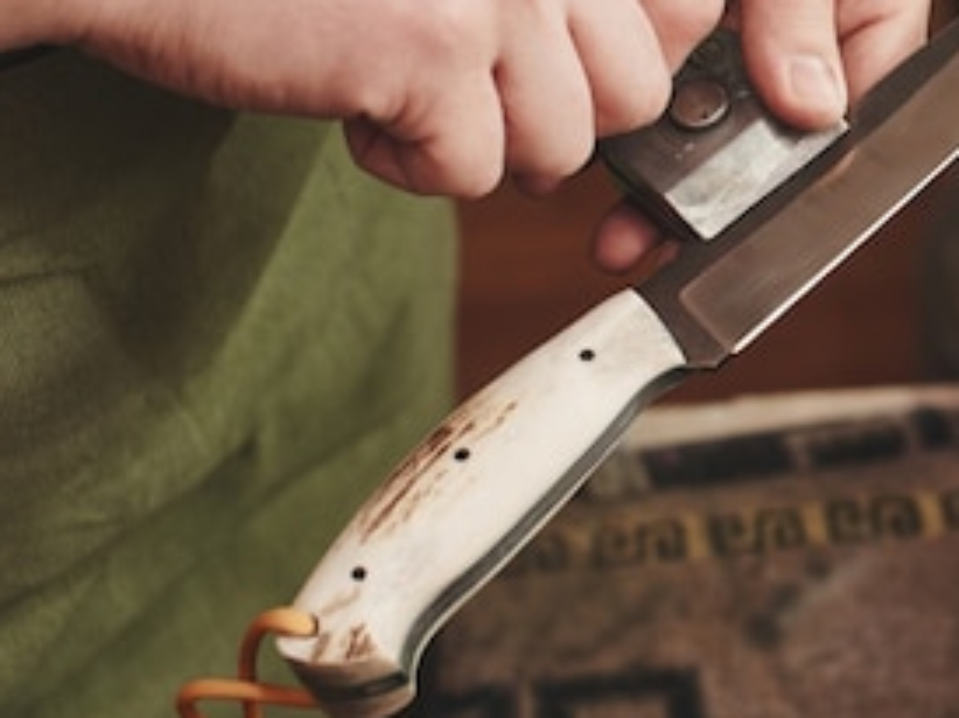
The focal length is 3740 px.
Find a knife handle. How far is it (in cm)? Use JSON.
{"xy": [474, 502], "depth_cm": 82.8}
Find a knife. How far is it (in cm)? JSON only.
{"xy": [635, 359], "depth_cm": 86.1}
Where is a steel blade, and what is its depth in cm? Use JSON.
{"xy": [859, 173], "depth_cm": 89.7}
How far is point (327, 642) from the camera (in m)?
0.80
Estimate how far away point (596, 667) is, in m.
1.12
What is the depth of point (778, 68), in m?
0.90
